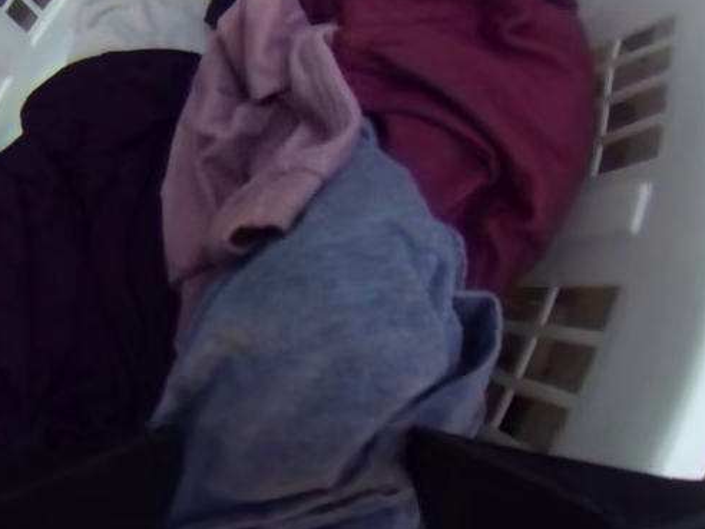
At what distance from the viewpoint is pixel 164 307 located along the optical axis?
0.256m

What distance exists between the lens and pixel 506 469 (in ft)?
0.227

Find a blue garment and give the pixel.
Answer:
[314,320]

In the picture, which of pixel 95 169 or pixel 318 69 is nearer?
pixel 318 69

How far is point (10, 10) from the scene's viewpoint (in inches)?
9.89

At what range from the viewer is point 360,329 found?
10.1 centimetres

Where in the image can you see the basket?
(701, 277)

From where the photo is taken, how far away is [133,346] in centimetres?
24.9

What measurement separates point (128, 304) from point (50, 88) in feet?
0.536

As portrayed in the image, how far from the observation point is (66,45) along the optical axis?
30.4cm

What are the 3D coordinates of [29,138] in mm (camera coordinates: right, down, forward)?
(-202, -87, 260)

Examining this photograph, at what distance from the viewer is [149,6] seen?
305mm

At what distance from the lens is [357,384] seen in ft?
0.327

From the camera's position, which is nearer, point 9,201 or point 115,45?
point 9,201

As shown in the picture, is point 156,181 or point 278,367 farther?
point 156,181

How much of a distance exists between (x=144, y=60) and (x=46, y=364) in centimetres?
19.9

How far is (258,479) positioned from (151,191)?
209mm

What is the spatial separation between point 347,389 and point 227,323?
30 millimetres

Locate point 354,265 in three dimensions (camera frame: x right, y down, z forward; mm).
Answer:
(0, 0, 108)
